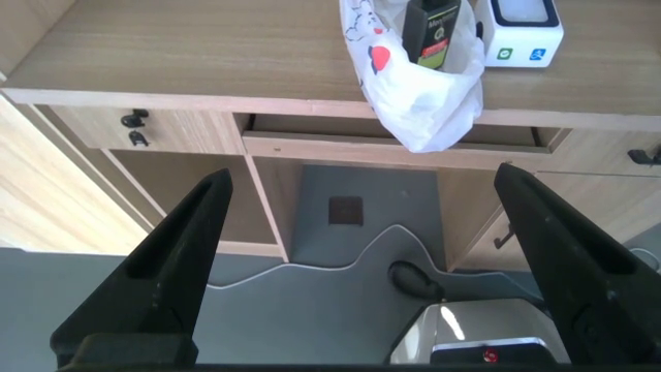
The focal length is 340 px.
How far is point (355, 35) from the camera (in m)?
0.384
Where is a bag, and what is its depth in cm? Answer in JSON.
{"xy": [426, 101], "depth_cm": 35.7}
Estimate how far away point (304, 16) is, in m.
0.563
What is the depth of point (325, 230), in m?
1.126
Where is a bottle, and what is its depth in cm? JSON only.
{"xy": [430, 21], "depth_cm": 40.5}
